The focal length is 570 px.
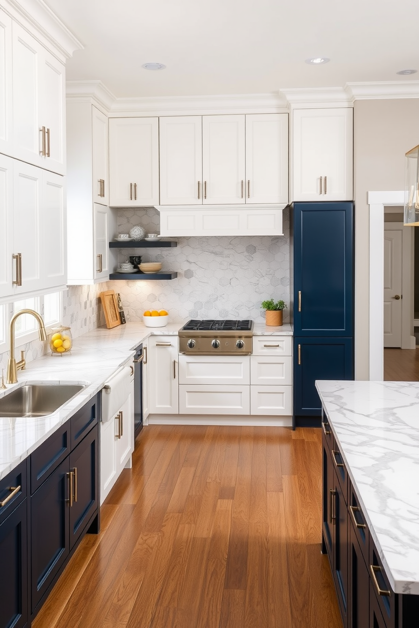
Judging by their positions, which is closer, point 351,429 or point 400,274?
point 351,429

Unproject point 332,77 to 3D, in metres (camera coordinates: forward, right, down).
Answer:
(4.36, 0.94, -1.82)

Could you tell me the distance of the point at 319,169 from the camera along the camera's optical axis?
4.78m

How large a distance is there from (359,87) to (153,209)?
7.03ft

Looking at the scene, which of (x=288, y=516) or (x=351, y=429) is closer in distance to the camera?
(x=351, y=429)

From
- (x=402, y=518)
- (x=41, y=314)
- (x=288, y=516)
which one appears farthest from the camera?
(x=41, y=314)

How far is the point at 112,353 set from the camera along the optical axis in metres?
3.96

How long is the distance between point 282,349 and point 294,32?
8.27ft

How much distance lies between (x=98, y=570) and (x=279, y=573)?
872 millimetres

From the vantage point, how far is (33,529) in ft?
7.04

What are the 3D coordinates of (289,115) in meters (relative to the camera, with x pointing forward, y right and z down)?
(4.86, 0.68, -1.70)

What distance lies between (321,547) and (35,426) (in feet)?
5.27

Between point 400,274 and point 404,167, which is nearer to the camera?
point 404,167

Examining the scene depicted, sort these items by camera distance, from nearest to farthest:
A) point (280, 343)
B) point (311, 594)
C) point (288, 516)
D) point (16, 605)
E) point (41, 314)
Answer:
1. point (16, 605)
2. point (311, 594)
3. point (288, 516)
4. point (41, 314)
5. point (280, 343)

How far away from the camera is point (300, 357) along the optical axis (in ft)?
16.1

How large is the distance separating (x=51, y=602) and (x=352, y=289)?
132 inches

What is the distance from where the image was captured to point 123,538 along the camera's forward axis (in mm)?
3049

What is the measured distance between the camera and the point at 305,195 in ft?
15.8

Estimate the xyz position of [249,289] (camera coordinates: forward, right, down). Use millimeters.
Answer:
(5531, 389, -237)

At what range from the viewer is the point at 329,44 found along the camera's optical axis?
144 inches

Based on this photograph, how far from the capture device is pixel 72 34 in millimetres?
3354

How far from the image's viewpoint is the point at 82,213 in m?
4.54

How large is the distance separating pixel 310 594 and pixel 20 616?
1248mm
